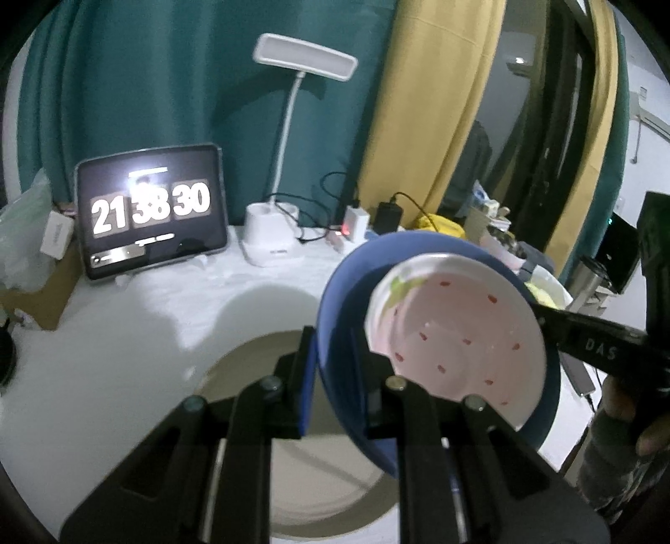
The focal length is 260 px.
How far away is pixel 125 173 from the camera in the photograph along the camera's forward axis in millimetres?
260

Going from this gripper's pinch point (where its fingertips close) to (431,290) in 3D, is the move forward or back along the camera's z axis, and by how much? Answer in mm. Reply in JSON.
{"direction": "forward", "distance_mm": 38}

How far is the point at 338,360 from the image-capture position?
11.4cm

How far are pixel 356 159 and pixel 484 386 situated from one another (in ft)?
1.530

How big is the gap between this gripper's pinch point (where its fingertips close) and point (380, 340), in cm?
3.7

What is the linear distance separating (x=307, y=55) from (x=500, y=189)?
134.8cm

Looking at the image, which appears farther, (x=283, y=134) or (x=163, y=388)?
(x=283, y=134)

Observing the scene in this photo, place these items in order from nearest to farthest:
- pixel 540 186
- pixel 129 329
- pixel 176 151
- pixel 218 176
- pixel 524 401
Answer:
pixel 524 401 → pixel 129 329 → pixel 176 151 → pixel 218 176 → pixel 540 186

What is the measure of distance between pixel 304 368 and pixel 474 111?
0.580 m

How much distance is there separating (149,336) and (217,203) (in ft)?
0.751

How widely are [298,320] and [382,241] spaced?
0.632ft

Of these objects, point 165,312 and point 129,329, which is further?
point 165,312

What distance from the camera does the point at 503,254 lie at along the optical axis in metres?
0.426

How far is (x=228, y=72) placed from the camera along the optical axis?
299mm

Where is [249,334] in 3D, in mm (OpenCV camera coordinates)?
(-98, 75, 283)

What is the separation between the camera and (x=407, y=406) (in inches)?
2.59

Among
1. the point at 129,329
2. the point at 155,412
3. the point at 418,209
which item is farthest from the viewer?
the point at 418,209

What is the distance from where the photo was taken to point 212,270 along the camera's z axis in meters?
0.357

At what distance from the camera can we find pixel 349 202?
0.534m

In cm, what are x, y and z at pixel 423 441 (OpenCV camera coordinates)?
(2.3, 4.3, 5.1)

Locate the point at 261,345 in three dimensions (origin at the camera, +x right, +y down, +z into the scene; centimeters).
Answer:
(-6.8, 7.2, 23.2)

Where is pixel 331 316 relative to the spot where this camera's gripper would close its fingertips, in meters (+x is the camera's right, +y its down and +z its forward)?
(-0.001, -0.012, -0.005)

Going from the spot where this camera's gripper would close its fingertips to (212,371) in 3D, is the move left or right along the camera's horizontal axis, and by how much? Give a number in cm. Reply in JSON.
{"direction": "left", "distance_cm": 10.4}

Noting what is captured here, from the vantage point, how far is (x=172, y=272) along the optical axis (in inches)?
12.91

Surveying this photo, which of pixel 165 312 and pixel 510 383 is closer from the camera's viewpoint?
pixel 510 383

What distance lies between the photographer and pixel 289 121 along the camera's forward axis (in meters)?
0.356

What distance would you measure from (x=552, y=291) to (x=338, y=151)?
0.530 metres
